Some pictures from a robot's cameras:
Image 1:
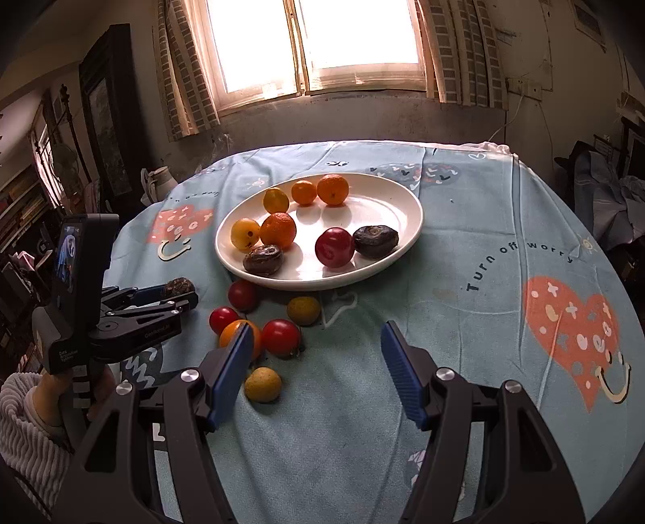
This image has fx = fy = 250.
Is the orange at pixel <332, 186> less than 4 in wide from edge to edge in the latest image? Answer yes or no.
Yes

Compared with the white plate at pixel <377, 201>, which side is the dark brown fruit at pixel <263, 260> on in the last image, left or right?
Left

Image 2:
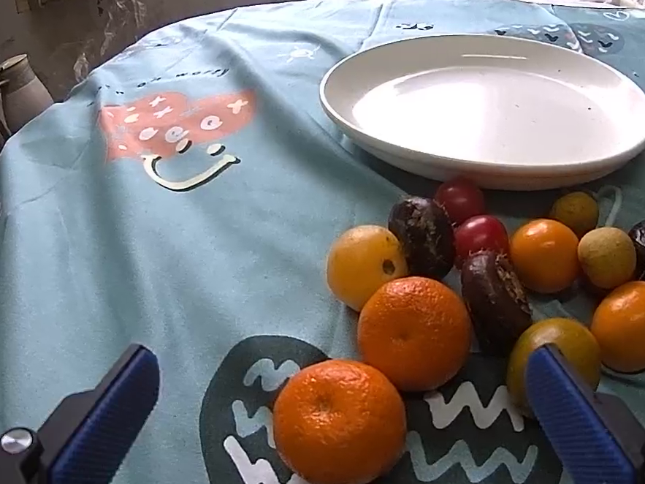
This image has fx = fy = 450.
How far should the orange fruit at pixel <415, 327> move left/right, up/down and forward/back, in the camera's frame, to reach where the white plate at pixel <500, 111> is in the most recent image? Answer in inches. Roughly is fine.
Right 4 in, then up 5 in, then forward 7 in

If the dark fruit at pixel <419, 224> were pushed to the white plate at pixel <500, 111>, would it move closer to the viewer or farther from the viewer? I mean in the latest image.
Farther

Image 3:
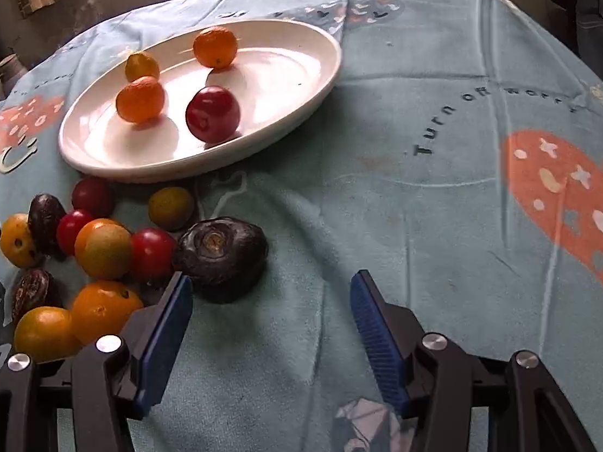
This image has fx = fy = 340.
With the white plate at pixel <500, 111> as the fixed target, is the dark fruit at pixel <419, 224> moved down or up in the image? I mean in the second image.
Up

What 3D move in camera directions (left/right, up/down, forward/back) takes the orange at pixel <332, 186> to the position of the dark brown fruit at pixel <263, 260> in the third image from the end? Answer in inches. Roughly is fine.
Left 3 in, then down 4 in, then back 4 in

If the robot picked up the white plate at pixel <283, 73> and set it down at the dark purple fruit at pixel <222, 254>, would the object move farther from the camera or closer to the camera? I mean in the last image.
Closer

